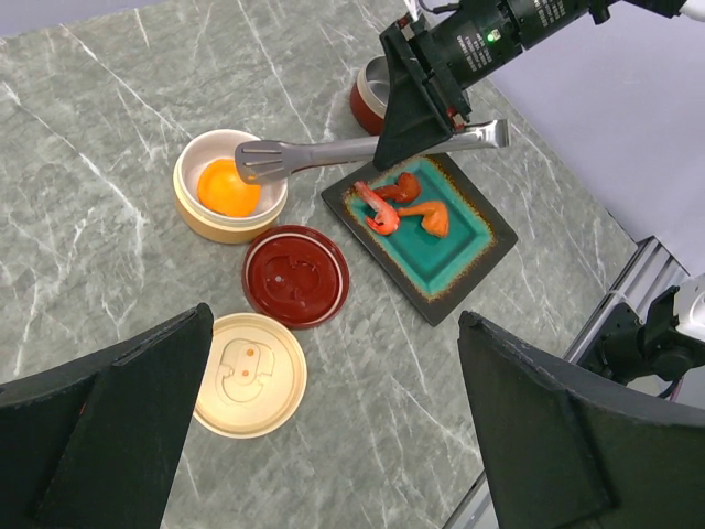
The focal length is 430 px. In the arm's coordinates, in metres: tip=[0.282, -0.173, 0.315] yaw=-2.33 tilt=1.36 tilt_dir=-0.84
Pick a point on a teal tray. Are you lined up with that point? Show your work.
Teal tray: pixel (436, 270)
Where the gripper would land if it went straight down: (234, 418)
Error right in the image ~ 0.225 m
Error up in the image ~ 0.189 m
Image right, in the arm's axes = (cos(yaw), sin(yaw)) = (cos(-2.33), sin(-2.33)) = (-0.688, -0.725)
Image up, in the arm's axes = (-sin(yaw), cos(yaw)) = (0.725, -0.688)
Move = error right * image right + error up * image up = 0.225 * (-0.688, -0.725) + 0.189 * (0.725, -0.688) = (-0.018, -0.293) m
Goal = tip + move = (0.282, -0.173) + (-0.018, -0.293) = (0.264, -0.466) m
Distance to move = sqrt((-0.018)**2 + (-0.293)**2) = 0.294 m
Lined up (within 0.02 m)? 0.294 >= 0.02, so no
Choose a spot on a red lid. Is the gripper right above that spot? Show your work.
Red lid: pixel (294, 270)
Where the gripper would land if it went straight down: (234, 418)
Error right in the image ~ 0.046 m
Error up in the image ~ 0.158 m
Image right, in the arm's axes = (cos(yaw), sin(yaw)) = (cos(-2.33), sin(-2.33)) = (-0.688, -0.725)
Image up, in the arm's axes = (-sin(yaw), cos(yaw)) = (0.725, -0.688)
Move = error right * image right + error up * image up = 0.046 * (-0.688, -0.725) + 0.158 * (0.725, -0.688) = (0.083, -0.142) m
Goal = tip + move = (0.282, -0.173) + (0.083, -0.142) = (0.365, -0.315) m
Distance to move = sqrt(0.083**2 + (-0.142)**2) = 0.164 m
Lined up (within 0.02 m)? 0.164 >= 0.02, so no
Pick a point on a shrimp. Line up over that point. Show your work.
Shrimp: pixel (386, 223)
Where the gripper would land if it went straight down: (234, 418)
Error right in the image ~ 0.152 m
Error up in the image ~ 0.235 m
Image right, in the arm's axes = (cos(yaw), sin(yaw)) = (cos(-2.33), sin(-2.33)) = (-0.688, -0.725)
Image up, in the arm's axes = (-sin(yaw), cos(yaw)) = (0.725, -0.688)
Move = error right * image right + error up * image up = 0.152 * (-0.688, -0.725) + 0.235 * (0.725, -0.688) = (0.066, -0.272) m
Goal = tip + move = (0.282, -0.173) + (0.066, -0.272) = (0.348, -0.445) m
Distance to move = sqrt(0.066**2 + (-0.272)**2) = 0.280 m
Lined up to begin with (within 0.02 m)? 0.280 >= 0.02, so no
